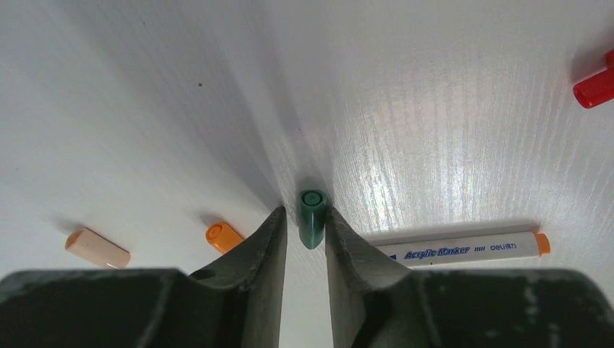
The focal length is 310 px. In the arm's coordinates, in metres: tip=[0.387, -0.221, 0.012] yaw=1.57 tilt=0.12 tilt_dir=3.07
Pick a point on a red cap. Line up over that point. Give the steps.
Red cap: at (594, 90)
Spot straight below the gripper: (305, 212)
Error right in the image ≈ 0.089 m
Error up in the image ≈ 0.068 m
Image right, in the arm's axes = (cos(yaw), sin(yaw)) = (cos(1.57), sin(1.57)) = (0.001, 1.000)
Image up, in the arm's axes = (-sin(yaw), cos(yaw)) = (-1.000, 0.001)
Move = error right × image right + error up × image up = 0.089 × (0.001, 1.000) + 0.068 × (-1.000, 0.001) = (-0.068, 0.089) m
New position = tip + move = (0.387, -0.221) + (-0.068, 0.089) = (0.319, -0.132) m
Length of the move = √((-0.068)² + 0.089²) = 0.112 m
Already lined up (within 0.02 m)? 0.112 ≥ 0.02, so no
